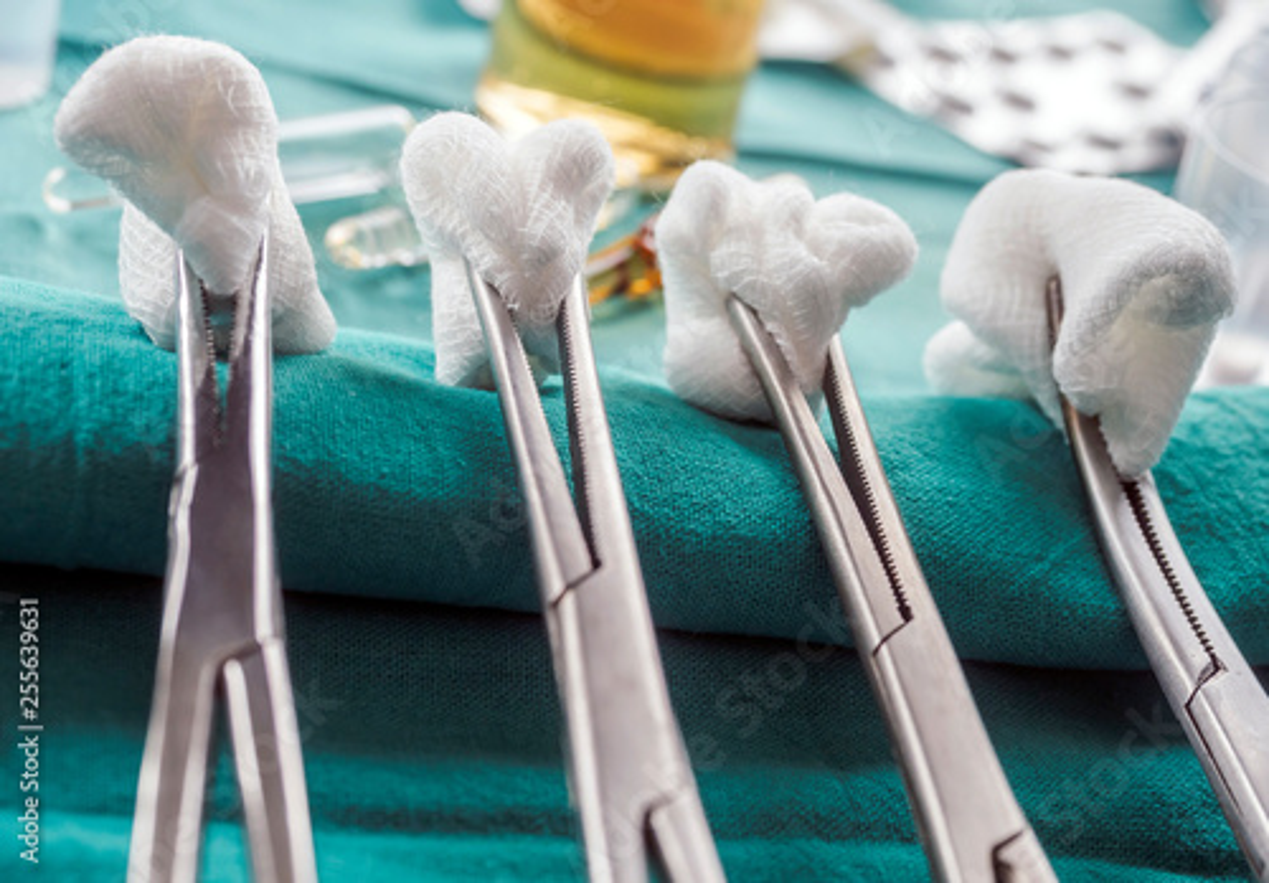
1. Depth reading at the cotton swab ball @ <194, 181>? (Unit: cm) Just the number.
23.3
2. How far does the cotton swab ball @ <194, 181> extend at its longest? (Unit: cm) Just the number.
3.6
